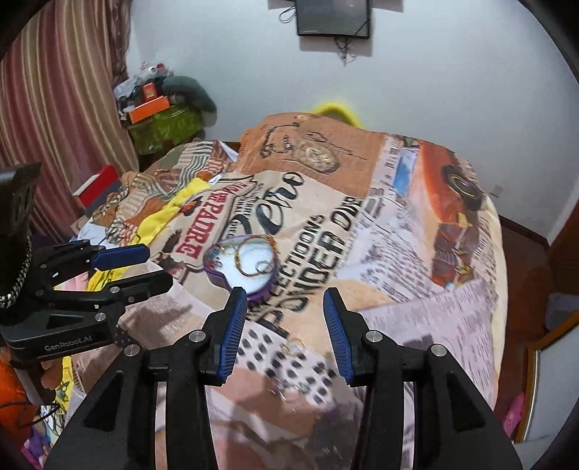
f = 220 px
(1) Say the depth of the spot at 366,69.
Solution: about 90.0 centimeters
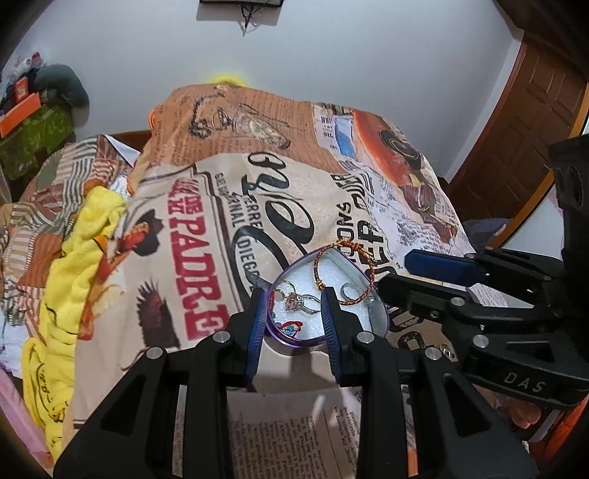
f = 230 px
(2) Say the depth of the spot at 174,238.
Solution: about 18.2 centimeters
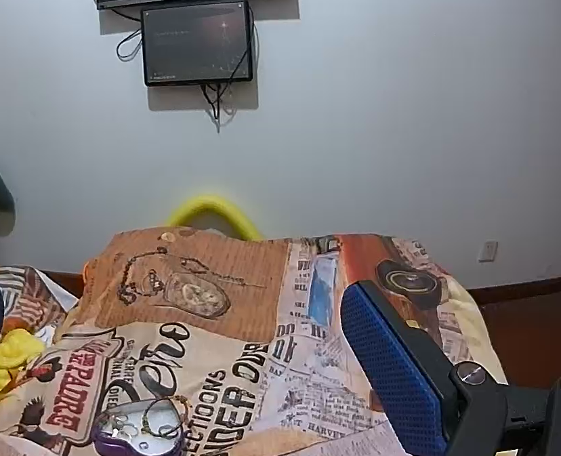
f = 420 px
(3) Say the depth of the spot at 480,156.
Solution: about 156.5 centimeters
